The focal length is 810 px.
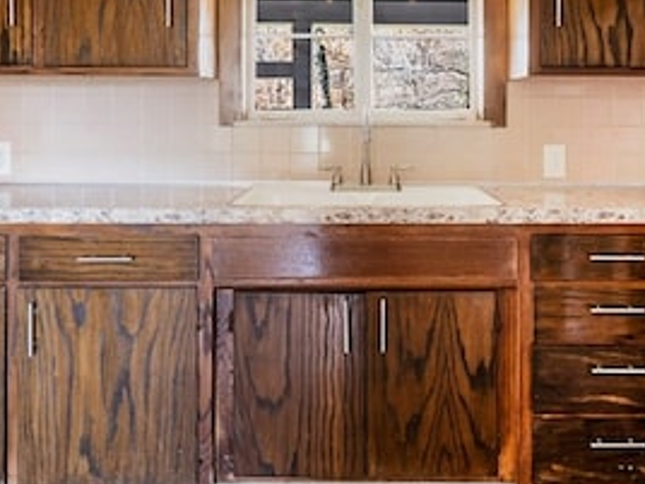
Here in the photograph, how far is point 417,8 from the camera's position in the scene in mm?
2810

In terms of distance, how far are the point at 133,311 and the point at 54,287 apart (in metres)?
0.23

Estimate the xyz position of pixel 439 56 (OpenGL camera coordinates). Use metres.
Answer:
(0.43, 0.67, -2.85)

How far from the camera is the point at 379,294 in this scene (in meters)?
2.30

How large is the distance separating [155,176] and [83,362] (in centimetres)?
81

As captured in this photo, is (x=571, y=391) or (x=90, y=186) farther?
(x=90, y=186)

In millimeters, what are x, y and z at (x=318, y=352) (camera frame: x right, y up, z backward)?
(-6, -303, -2333)

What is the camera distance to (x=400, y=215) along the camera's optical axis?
2.24 meters

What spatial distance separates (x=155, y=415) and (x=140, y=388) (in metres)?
0.08

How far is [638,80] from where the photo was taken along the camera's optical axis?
278 centimetres

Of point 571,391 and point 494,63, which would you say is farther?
point 494,63

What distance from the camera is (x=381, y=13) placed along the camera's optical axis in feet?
9.27

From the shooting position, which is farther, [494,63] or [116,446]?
[494,63]

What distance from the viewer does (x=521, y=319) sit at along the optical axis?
2.28 metres

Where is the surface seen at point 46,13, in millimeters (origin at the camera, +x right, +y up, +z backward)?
(-875, 732, -2550)

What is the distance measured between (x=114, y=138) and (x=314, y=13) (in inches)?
33.4

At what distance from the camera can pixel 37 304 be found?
235cm

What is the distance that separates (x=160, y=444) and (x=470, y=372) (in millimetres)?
893

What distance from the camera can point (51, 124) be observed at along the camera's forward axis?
292 cm

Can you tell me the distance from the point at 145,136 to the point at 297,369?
109cm

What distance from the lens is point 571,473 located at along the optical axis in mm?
2334
